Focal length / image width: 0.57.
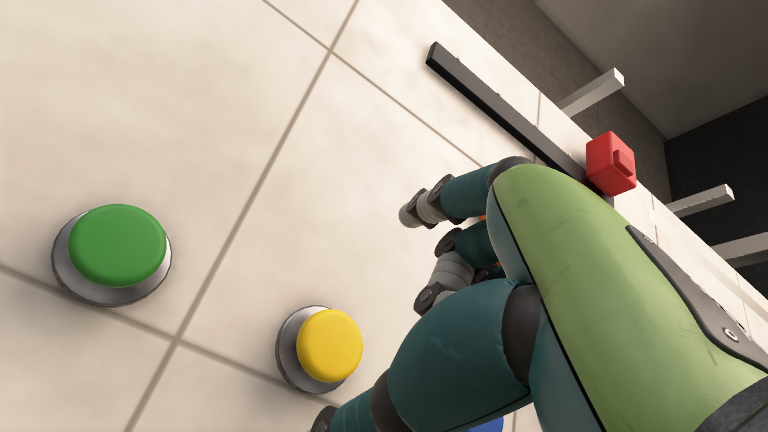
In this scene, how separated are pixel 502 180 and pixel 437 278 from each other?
5.7 centimetres

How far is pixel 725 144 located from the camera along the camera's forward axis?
299.0cm

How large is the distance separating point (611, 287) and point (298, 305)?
213mm

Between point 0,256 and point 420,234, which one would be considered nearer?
point 0,256

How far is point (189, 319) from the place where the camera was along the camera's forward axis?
23.2cm

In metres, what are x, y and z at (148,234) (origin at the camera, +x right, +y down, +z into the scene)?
(-0.113, 0.009, 0.212)

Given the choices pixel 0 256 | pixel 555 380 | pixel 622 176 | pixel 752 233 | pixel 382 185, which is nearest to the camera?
pixel 555 380

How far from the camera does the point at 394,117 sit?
1.250 ft

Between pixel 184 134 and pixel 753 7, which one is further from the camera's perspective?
pixel 753 7

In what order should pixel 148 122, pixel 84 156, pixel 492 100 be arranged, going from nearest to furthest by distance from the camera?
pixel 84 156, pixel 148 122, pixel 492 100

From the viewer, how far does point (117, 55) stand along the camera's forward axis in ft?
0.851

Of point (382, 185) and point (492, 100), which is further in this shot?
point (492, 100)

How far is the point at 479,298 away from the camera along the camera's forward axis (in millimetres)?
100

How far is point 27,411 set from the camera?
7.25 inches

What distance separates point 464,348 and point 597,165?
1.598 feet

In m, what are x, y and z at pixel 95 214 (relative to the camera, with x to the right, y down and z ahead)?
(-0.132, -0.001, 0.202)

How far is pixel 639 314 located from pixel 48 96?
0.915 feet

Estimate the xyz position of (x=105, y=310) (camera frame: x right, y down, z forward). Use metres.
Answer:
(-0.133, 0.045, 0.212)

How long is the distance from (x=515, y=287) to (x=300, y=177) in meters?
0.221

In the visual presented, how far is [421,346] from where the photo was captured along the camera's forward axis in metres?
0.106

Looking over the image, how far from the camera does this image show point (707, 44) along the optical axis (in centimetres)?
286.3

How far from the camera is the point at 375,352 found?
0.949 ft

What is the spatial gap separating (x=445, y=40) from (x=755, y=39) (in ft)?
10.984
